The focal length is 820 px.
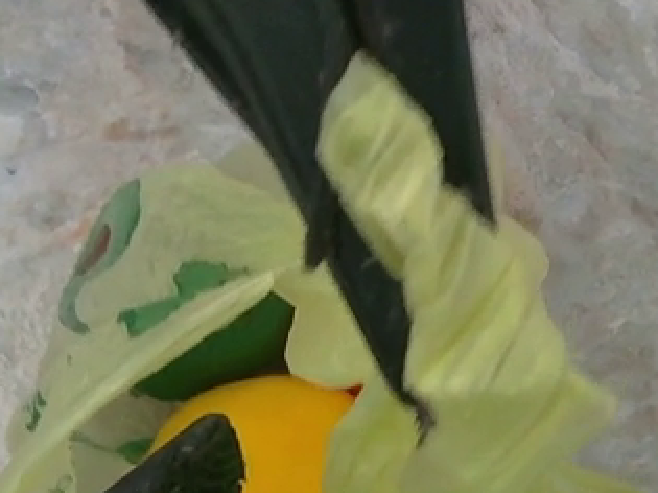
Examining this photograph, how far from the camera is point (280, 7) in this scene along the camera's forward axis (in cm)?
6.1

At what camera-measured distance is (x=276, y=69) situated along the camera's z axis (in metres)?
0.062

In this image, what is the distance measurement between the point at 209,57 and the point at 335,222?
0.038 meters

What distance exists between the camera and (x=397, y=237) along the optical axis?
0.202ft

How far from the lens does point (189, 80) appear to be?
0.373m

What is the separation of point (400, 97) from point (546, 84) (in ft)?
1.171

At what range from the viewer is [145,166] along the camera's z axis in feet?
1.173

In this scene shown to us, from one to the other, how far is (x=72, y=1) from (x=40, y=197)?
0.094 metres

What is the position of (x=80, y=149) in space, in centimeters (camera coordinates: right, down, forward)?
(-10.2, -4.1, 35.8)

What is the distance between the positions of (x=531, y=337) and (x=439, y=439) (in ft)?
0.038

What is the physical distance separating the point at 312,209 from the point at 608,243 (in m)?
0.335

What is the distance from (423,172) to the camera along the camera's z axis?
61 millimetres

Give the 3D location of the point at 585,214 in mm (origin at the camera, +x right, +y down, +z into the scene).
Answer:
(122, -15, 377)

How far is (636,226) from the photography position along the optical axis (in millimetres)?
378

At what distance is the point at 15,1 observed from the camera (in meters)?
0.375

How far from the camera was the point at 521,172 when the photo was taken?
38.0cm

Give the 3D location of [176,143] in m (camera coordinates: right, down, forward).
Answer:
(-0.064, -0.045, 0.364)
